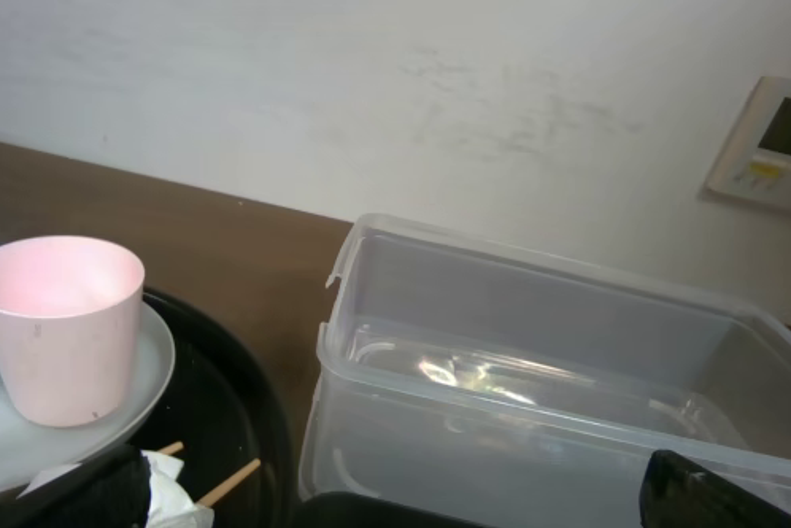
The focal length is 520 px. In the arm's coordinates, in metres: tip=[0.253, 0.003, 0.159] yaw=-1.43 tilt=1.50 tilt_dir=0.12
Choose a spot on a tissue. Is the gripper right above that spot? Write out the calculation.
Tissue: pixel (175, 509)
Spot straight below the gripper: below the image
Offset right in the image ~ -0.065 m
Offset up in the image ~ 0.072 m
Image right, in the arm's axes = (cos(yaw), sin(yaw)) = (cos(-1.43), sin(-1.43)) = (0.140, -0.990)
Image up, in the arm's axes = (-sin(yaw), cos(yaw)) = (0.990, 0.140)
Move = offset right * image right + offset up * image up = -0.065 * (0.140, -0.990) + 0.072 * (0.990, 0.140) = (0.062, 0.074) m
New position = tip + move = (0.253, 0.003) + (0.062, 0.074) = (0.315, 0.077) m
Distance to move = sqrt(0.062**2 + 0.074**2) = 0.097 m
Lined up (within 0.02 m)? 0.097 >= 0.02, so no
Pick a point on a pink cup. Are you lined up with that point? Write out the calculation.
Pink cup: pixel (56, 318)
Spot straight below the gripper: below the image
Offset right in the image ~ -0.141 m
Offset up in the image ~ 0.131 m
Image right, in the arm's axes = (cos(yaw), sin(yaw)) = (cos(-1.43), sin(-1.43)) = (0.140, -0.990)
Image up, in the arm's axes = (-sin(yaw), cos(yaw)) = (0.990, 0.140)
Move = offset right * image right + offset up * image up = -0.141 * (0.140, -0.990) + 0.131 * (0.990, 0.140) = (0.110, 0.158) m
New position = tip + move = (0.253, 0.003) + (0.110, 0.158) = (0.363, 0.161) m
Distance to move = sqrt(0.110**2 + 0.158**2) = 0.193 m
Lined up (within 0.02 m)? 0.193 >= 0.02, so no
